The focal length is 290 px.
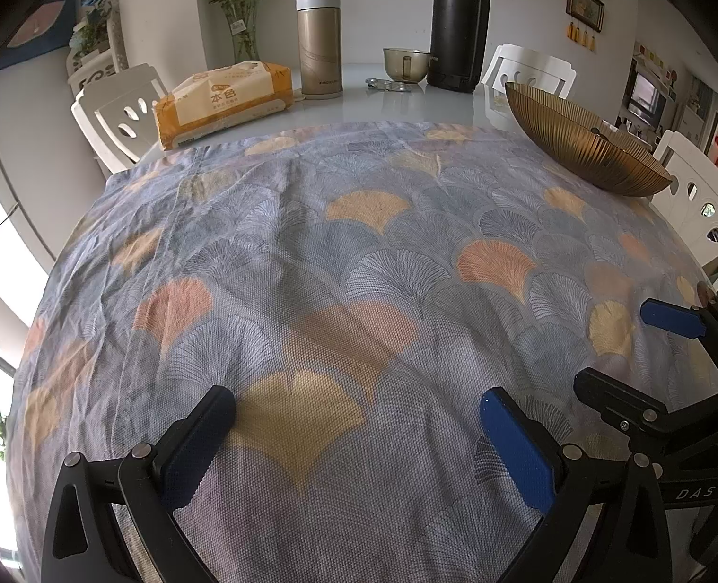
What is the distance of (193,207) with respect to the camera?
0.645 ft

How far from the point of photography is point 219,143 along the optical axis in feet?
0.949

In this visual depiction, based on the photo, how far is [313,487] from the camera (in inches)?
3.46

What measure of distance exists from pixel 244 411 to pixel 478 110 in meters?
0.536

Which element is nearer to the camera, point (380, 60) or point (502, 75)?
point (502, 75)

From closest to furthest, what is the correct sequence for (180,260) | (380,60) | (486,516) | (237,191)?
1. (486,516)
2. (180,260)
3. (237,191)
4. (380,60)

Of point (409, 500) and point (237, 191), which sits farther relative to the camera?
point (237, 191)

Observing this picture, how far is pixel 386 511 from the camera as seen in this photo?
0.082 m

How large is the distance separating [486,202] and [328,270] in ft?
0.455

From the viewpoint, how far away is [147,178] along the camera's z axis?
0.798 feet

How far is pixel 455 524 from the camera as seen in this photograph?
0.254ft

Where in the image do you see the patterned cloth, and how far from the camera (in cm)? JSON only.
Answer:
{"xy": [311, 274], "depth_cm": 15.3}

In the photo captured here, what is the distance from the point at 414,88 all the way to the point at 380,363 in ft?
1.918

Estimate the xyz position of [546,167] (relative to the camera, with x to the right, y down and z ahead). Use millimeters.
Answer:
(221, -150, 269)

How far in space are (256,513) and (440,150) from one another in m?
0.310

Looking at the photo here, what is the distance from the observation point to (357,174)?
0.728ft

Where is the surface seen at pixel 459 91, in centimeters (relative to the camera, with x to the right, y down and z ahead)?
(22.1, -44.0, 49.9)

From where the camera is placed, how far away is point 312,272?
0.153 meters
